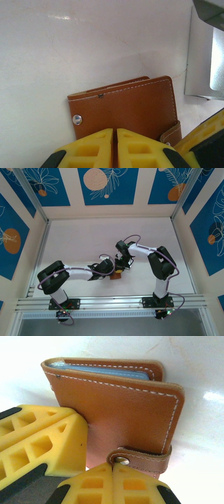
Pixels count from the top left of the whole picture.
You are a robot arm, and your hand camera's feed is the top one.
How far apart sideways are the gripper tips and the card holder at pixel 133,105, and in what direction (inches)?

Approximately 0.5 inches right.

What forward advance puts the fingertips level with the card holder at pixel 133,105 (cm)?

Something like 1.1 centimetres.

